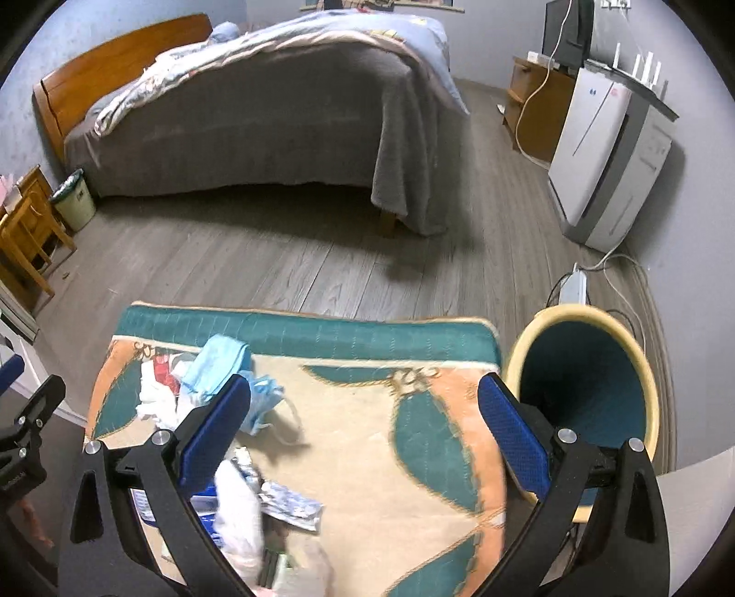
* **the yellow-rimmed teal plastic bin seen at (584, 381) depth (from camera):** 32.7 cm.
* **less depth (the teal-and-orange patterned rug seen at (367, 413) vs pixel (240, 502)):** Pixel (240, 502).
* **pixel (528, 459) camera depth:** 6.5 cm.
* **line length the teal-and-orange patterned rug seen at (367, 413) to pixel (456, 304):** 42.0 cm.
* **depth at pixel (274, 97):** 48.7 cm.
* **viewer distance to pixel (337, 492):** 21.2 cm.
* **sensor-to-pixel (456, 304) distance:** 60.6 cm.
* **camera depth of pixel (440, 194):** 84.7 cm.
